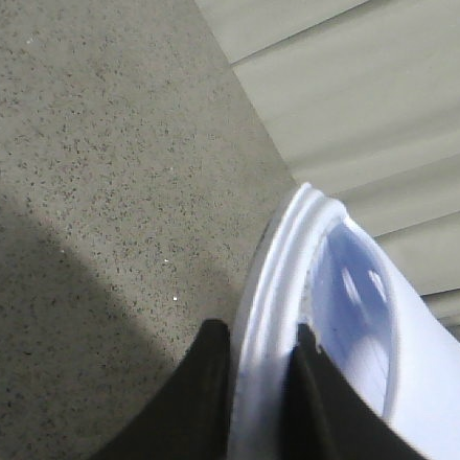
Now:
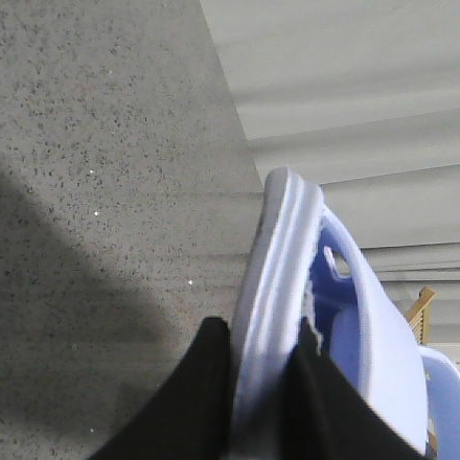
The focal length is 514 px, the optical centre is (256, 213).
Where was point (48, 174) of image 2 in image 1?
[129, 270]
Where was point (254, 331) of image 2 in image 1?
moved
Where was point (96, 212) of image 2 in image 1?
[175, 297]
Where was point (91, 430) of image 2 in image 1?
out of view
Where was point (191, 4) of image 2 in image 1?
[235, 91]
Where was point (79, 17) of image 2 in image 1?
[139, 128]
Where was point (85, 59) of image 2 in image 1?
[148, 162]
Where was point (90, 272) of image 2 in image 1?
[176, 354]
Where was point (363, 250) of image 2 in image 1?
[446, 292]
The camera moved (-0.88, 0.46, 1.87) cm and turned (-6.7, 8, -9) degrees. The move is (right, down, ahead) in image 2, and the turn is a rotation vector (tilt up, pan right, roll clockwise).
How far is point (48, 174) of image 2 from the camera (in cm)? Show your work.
Match in image 1: (129, 270)
Lens distortion: small
Without the rotation = (129, 270) rotated by (6.7, -8, 9) degrees = (47, 184)
Disparity in y = 184 - 174 = 10 px
Pixels from centre = 184 - 213 = -29 px
Depth = (focal length * move down - pixels from centre * move ahead) / disparity = (514 * 0.46 - (-29) * 1.87) / 10 = (236.44 - (-54.23)) / 10 = 290.67 / 10 = 29.1 cm
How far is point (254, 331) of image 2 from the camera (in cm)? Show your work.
Match in image 1: it moved, so can't triangulate
Depth by eye ~ 9.7 cm
